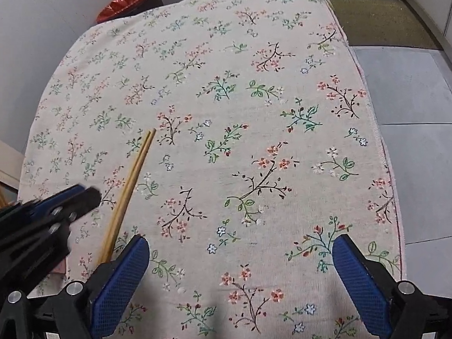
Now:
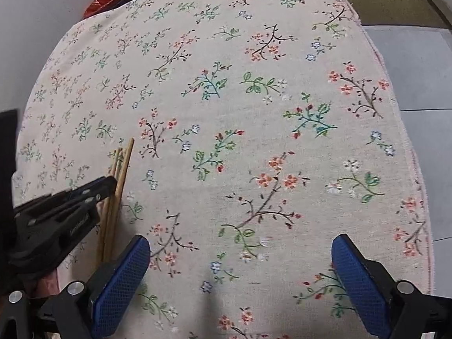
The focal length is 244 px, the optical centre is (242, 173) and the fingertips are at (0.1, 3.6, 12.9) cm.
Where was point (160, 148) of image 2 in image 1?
[177, 137]
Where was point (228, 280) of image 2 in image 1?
[231, 241]
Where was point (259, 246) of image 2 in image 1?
[257, 213]
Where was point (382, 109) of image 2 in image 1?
[359, 111]
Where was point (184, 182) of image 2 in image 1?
[197, 164]
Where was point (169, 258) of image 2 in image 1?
[180, 226]
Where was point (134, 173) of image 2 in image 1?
[151, 157]
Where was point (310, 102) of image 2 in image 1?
[301, 105]
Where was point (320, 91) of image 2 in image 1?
[310, 96]
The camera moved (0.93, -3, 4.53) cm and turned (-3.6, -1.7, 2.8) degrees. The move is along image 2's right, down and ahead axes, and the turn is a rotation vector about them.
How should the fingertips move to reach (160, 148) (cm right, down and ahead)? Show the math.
In image 1: (177, 137)
Lens distortion: small
Without the rotation = (177, 137) rotated by (3.6, 1.7, -2.8) degrees = (182, 125)
Shift in y = 125 − 148 = -23 px
Pixels from centre = 125 − 173 = -48 px
Depth = (focal length × move down − pixels from centre × move ahead) ÷ shift = (244 × (-3) − (-48) × 4.53) ÷ (-23) = (-732 − (-217.44)) ÷ (-23) = -514.56 ÷ (-23) = 22.4 cm
Right of the camera ≈ -7.8 cm
Down from the camera ≈ -2.4 cm
From the fingertips = (right, down, depth) − fingertips = (-7.8, -2.4, 22.4) − (0.1, 3.6, 12.9) = (-7.9, -6.0, 9.5) cm
Between the fingers? no
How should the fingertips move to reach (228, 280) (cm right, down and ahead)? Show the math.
In image 1: (231, 241)
Lens distortion: too large to triangulate
Depth ≈ 16.2 cm
Right of the camera ≈ -0.9 cm
Down from the camera ≈ 7.7 cm
From the fingertips = (right, down, depth) − fingertips = (-0.9, 7.7, 16.2) − (0.1, 3.6, 12.9) = (-1.0, 4.1, 3.3) cm
Between the fingers? no
